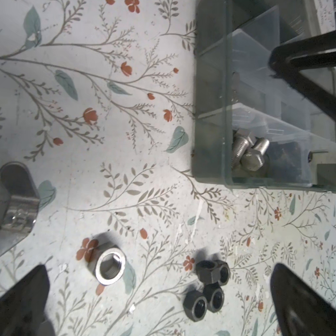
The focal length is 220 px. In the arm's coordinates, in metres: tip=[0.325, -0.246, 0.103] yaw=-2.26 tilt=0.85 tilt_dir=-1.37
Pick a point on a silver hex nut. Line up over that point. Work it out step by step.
Silver hex nut: pixel (111, 262)
Where the gripper would land: (86, 240)
Gap right in the image ≈ 0.018 m
Gap up in the image ≈ -0.015 m
Image right, in the arm's axes = (cos(yaw), sin(yaw)) = (cos(-2.26), sin(-2.26)) = (-0.636, -0.772)
Image up, in the arm's axes = (-sin(yaw), cos(yaw)) = (0.772, -0.636)
Move = gap right · image right + gap up · image up = 0.018 · (-0.636, -0.772) + (-0.015) · (0.772, -0.636) = (-0.023, -0.004) m
Goal = tip + move = (0.325, -0.246) + (-0.023, -0.004) = (0.302, -0.250) m
Length of the move = √((-0.023)² + (-0.004)²) = 0.023 m
Already lined up (within 0.02 m)? 0.023 ≥ 0.02, so no
